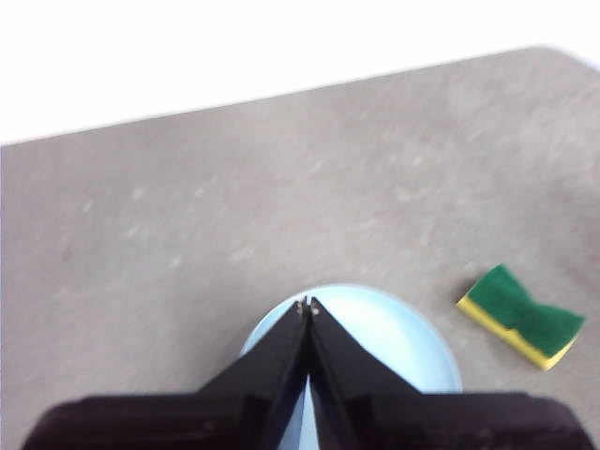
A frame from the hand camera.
1. Taking the surface at (147, 240) as the reference, how far behind it is the surface at (340, 47) in depth? Answer in cm.
Around 22.8 centimetres, I think.
2. closest to cam between the surface at (569, 302) and the surface at (262, 114)?
The surface at (569, 302) is nearer.
3. Check which of the surface at (363, 82) and the surface at (375, 146) is farther from the camera.
The surface at (363, 82), I'd say.
4. Are the camera and the surface at (330, 132) separated by more than 100 centimetres? Yes or no?
no
5. Any idea how far the surface at (147, 240) is from the surface at (375, 146)? Answer in cm.
About 37.8 centimetres apart.
6. Find the real distance, not the image one, between the surface at (569, 302) and the surface at (340, 47). Answer in cm.
I'd say 54.6 centimetres.
7. I'd like to know the distance between the surface at (363, 82) and the surface at (330, 132). Answer in cm.
~19.1 centimetres
